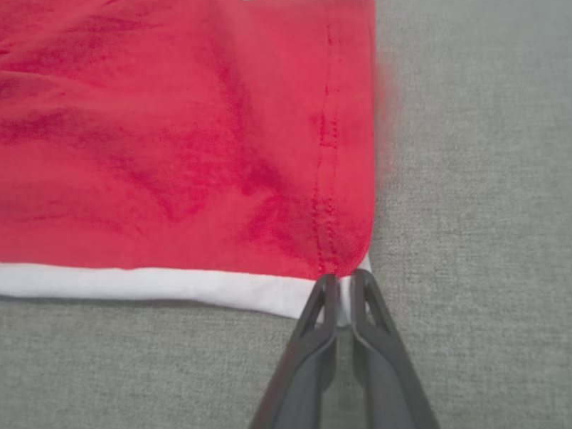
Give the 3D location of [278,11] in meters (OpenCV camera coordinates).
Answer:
(-0.003, -0.086, 0.160)

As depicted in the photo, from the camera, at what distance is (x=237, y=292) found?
113mm

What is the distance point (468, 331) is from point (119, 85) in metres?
0.167

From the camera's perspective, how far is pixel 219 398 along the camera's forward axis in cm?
10.2

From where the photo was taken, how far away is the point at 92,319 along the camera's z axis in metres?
0.128

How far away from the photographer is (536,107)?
116mm

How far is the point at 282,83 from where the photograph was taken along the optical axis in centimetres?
13.8

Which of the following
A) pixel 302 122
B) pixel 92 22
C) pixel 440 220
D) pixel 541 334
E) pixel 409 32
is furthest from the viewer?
pixel 92 22

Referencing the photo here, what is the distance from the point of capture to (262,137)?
12.9cm

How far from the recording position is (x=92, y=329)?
12.7 cm

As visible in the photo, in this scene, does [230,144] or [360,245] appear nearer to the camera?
[360,245]

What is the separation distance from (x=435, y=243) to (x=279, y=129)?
66 mm

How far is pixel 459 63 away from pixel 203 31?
0.109 meters

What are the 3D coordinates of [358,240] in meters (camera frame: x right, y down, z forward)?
(0.022, 0.008, 0.106)

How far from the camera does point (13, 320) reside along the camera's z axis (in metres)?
0.139

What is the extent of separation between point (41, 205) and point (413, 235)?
136 mm

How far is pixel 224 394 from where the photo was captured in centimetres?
10.2

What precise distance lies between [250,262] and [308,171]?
0.117 feet

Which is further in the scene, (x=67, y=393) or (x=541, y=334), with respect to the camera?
(x=67, y=393)

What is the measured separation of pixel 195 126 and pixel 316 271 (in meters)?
0.074

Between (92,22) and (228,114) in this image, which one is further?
(92,22)

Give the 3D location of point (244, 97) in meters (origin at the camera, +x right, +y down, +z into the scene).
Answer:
(-0.015, -0.043, 0.139)

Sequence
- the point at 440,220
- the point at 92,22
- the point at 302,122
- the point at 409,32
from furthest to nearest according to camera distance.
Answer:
the point at 92,22 → the point at 409,32 → the point at 302,122 → the point at 440,220
